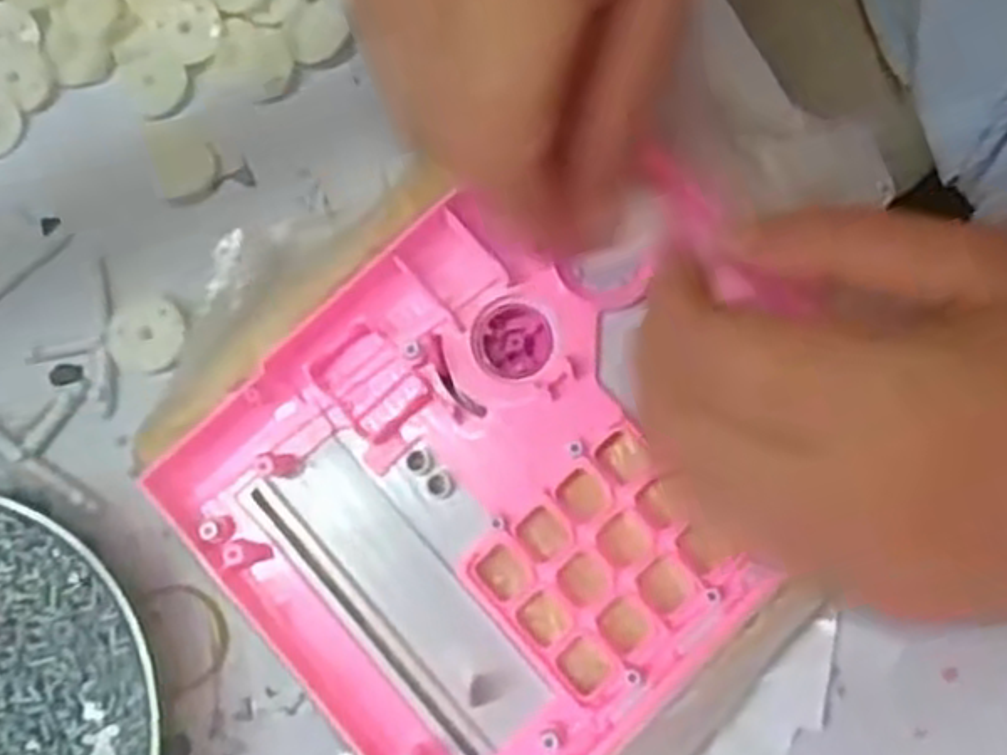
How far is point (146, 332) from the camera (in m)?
0.342
